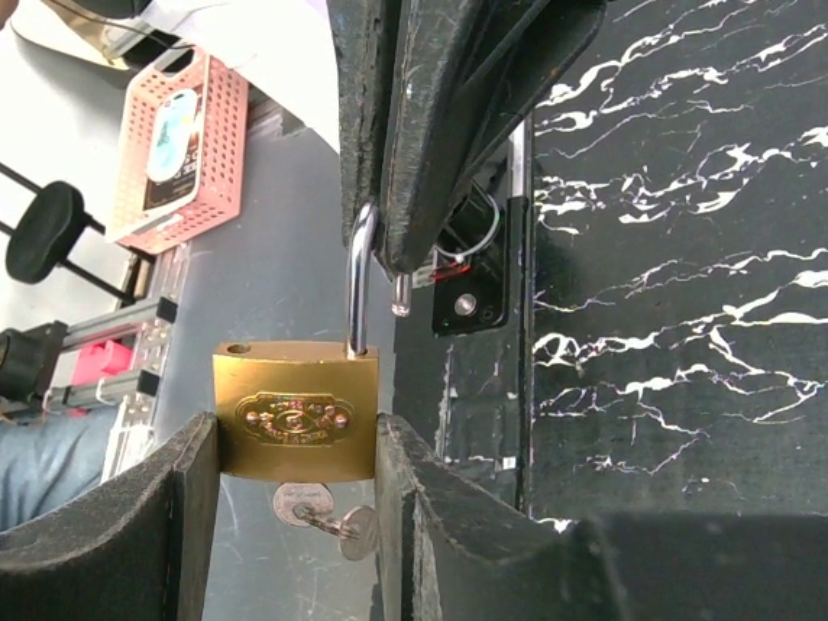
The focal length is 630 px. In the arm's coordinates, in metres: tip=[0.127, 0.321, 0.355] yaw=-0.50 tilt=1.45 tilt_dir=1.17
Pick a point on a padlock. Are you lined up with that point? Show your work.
Padlock: at (297, 387)
Where the gripper would land if lowered straight down: (298, 428)
Error right in the image: about 0.009 m
Error up in the image: about 0.002 m
Image right, in the arm's axes = (cos(yaw), sin(yaw)) = (cos(-0.50), sin(-0.50)) = (0.878, -0.479)
Image up, in the arm's axes = (-sin(yaw), cos(yaw)) = (0.479, 0.878)
Move = error right * image right + error up * image up = 0.009 * (0.878, -0.479) + 0.002 * (0.479, 0.878) = (0.009, -0.003) m
Goal = tip + move = (0.127, 0.321) + (0.009, -0.003) = (0.136, 0.318) m
Distance to move = sqrt(0.009^2 + (-0.003)^2) = 0.009 m
Lined up (within 0.02 m)? 0.009 < 0.02, so yes
